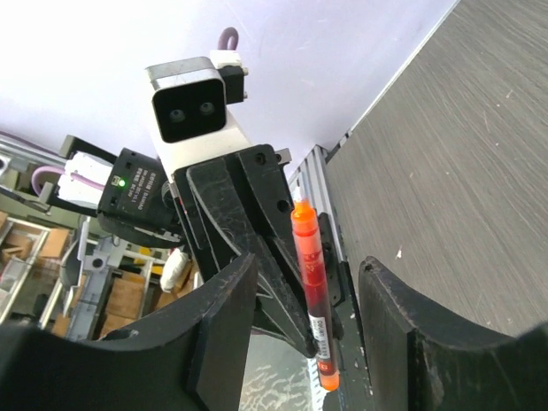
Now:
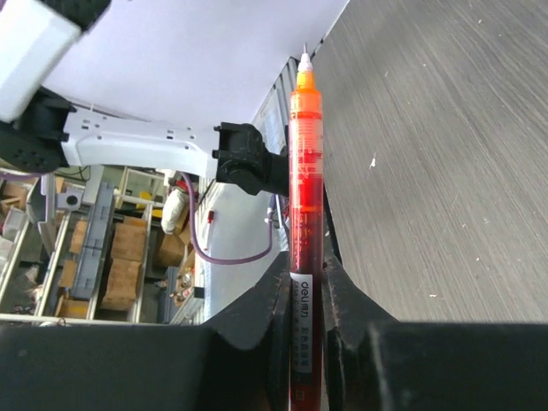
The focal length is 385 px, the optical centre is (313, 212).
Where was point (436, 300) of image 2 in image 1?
hidden
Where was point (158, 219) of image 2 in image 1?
[157, 276]
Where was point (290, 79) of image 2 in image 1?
[316, 166]
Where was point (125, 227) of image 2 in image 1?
[123, 282]
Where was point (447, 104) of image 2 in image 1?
[469, 211]
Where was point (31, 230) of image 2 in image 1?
[28, 281]
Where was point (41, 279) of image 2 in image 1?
hidden
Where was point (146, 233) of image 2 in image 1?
[143, 290]
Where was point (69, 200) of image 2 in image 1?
[95, 263]
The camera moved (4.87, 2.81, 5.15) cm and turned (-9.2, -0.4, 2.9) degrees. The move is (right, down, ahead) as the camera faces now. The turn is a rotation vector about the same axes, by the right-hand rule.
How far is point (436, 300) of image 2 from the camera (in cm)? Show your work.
In image 1: hidden, so can't triangulate
Estimated depth ≈ 35.6 cm
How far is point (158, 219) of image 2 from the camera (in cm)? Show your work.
In image 1: (157, 276)
Lens distortion: small
With the camera's turn undone = (157, 276) rotated by (9.2, 0.4, -2.9) degrees = (164, 221)
Shift in x = 164 - 158 = 6 px, too small to triangulate
Estimated depth ≈ 428.3 cm
